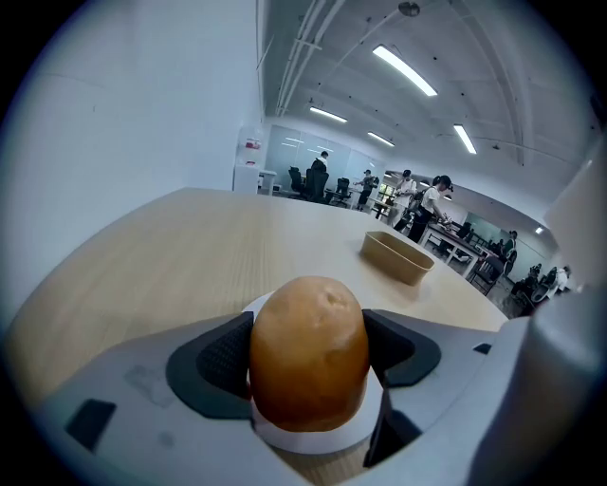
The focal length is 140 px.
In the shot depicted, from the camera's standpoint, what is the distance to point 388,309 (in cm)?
16.6

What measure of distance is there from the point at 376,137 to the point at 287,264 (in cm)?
543.8

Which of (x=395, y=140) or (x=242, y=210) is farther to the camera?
(x=395, y=140)

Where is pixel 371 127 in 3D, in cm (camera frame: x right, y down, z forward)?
(222.1, -384.0, 376.7)

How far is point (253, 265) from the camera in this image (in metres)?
0.191

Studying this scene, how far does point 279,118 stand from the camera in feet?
10.746

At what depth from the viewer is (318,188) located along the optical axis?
1.958 metres

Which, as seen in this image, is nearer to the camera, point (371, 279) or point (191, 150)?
point (371, 279)

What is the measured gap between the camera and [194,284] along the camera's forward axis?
0.445ft

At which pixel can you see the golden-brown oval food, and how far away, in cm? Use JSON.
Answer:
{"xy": [309, 351], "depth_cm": 6.6}

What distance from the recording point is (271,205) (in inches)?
19.69

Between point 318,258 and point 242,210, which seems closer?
point 318,258

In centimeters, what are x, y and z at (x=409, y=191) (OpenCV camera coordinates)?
(213.9, -104.9, 246.0)

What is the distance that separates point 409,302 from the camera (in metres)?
0.186

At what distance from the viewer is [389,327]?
0.069 metres

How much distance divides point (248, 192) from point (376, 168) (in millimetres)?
5041

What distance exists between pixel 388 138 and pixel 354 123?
55.80 inches

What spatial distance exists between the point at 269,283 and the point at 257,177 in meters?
1.663
